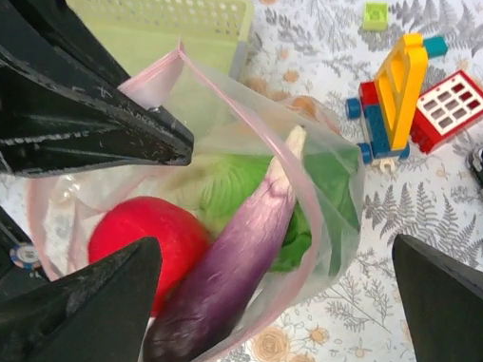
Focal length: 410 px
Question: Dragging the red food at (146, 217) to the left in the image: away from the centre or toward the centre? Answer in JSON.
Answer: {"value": "away from the centre"}

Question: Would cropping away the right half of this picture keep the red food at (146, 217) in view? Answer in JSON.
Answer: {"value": "yes"}

